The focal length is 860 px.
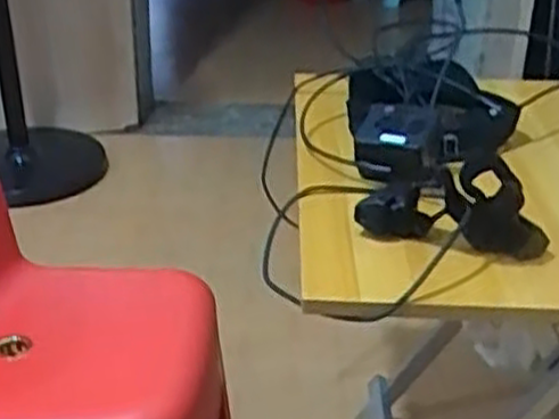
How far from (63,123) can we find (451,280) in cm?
204.2

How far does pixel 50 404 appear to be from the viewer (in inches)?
38.51

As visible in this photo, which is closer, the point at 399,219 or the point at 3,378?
the point at 399,219

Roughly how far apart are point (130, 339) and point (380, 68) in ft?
1.472

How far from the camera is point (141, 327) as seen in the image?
101.9cm

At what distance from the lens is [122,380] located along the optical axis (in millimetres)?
986

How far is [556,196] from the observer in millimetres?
909

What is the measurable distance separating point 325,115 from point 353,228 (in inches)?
12.17

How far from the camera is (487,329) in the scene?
3.836 feet

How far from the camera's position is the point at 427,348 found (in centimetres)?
125.2

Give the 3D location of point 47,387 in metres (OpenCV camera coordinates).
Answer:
(-0.269, 0.207, 0.981)

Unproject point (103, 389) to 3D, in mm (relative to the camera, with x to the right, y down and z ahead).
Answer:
(-203, 208, 978)

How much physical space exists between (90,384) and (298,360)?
63.7 cm

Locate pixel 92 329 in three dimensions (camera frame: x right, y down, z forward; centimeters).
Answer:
(-22.1, 14.2, 100.9)

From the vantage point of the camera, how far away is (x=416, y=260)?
2.709 ft

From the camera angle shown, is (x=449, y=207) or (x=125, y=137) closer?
(x=449, y=207)

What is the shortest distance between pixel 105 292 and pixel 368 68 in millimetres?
426

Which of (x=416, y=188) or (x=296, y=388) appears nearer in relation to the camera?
(x=416, y=188)

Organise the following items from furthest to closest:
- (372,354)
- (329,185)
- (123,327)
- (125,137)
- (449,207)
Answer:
(125,137), (372,354), (123,327), (329,185), (449,207)

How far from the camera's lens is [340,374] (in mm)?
1490

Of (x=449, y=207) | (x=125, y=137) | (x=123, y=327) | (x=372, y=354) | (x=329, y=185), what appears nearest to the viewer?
(x=449, y=207)

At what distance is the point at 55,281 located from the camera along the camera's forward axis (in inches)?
42.49

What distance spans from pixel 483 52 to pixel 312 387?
112.9 centimetres
